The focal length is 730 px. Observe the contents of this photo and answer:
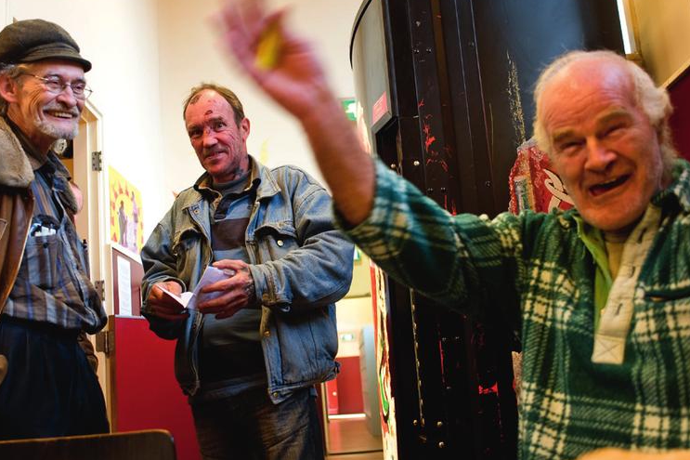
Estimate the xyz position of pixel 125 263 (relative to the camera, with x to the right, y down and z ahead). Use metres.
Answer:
(-1.34, 0.20, 4.38)

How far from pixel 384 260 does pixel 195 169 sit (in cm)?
492

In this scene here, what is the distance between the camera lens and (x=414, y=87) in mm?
2328

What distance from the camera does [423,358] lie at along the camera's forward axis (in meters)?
2.22

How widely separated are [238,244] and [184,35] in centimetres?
455

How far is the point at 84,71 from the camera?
6.69 ft

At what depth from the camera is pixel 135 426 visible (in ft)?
10.8

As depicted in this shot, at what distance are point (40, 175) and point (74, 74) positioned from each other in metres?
0.29

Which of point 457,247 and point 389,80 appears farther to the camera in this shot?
point 389,80

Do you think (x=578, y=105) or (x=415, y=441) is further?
(x=415, y=441)

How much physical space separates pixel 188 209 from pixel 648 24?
6.47 ft

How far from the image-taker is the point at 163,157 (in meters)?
5.95

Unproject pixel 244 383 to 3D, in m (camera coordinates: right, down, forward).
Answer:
(-0.27, 0.41, 1.93)

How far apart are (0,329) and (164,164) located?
4478mm

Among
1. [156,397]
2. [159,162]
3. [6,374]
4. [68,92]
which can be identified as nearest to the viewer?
[6,374]

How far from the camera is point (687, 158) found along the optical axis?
257 cm

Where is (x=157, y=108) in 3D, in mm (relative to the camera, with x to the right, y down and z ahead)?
(-1517, -983, 5847)

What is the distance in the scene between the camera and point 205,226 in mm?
2129

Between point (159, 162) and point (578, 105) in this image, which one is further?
point (159, 162)

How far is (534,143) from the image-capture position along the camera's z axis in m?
2.26

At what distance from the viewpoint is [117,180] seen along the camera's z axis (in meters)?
4.39

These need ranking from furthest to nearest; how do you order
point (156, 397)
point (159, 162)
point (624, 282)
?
point (159, 162), point (156, 397), point (624, 282)

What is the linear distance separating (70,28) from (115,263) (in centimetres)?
131
